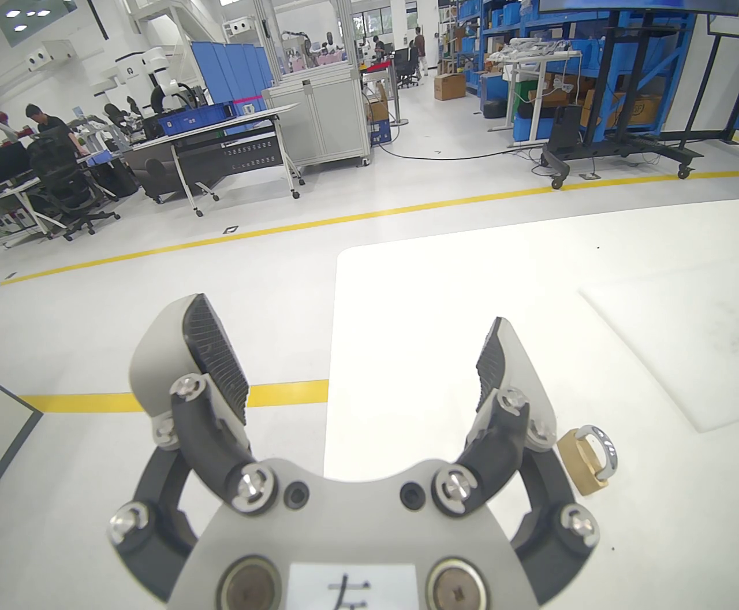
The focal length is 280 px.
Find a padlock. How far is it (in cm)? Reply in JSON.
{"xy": [588, 461], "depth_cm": 20.3}
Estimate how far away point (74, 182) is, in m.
2.60
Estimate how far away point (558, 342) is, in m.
0.31
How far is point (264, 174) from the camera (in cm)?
302.4
